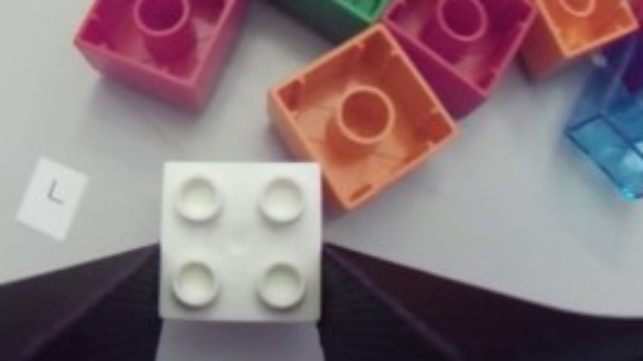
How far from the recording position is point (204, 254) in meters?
0.10

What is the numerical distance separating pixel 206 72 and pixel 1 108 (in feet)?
0.20

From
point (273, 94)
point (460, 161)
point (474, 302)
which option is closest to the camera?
point (474, 302)

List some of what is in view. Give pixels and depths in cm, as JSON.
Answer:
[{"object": "white brick", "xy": [242, 240], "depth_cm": 10.4}]

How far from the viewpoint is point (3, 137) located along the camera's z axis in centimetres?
12.8

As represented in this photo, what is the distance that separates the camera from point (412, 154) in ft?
0.41

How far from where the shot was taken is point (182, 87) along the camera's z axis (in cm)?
11.3

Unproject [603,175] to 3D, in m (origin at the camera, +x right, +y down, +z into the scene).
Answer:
(0.084, 0.001, 0.146)

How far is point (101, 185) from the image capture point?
129 millimetres

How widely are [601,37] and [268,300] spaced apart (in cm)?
11.2

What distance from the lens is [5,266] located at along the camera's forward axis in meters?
0.12

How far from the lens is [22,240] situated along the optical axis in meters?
0.12

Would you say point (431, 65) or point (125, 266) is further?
point (431, 65)

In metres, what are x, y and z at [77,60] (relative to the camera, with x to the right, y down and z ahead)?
(-0.066, -0.032, 0.133)

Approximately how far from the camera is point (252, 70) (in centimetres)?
13.9

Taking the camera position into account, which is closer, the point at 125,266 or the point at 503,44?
the point at 125,266

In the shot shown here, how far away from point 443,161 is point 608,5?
0.219ft
